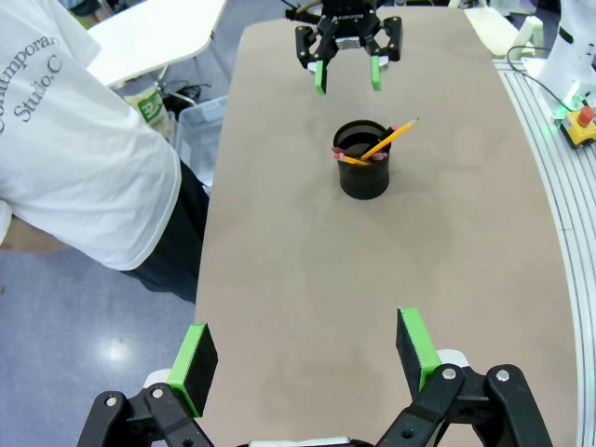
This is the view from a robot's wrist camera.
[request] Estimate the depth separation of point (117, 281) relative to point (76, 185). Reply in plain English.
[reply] by 47.6 in
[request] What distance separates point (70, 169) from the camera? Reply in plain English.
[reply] Point (70, 169) sits about 18.2 in away.
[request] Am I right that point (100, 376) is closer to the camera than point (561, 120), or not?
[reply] no
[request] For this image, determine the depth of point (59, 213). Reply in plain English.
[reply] Estimated at 19.2 in.
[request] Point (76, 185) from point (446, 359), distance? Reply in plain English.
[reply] My estimate is 23.0 in.
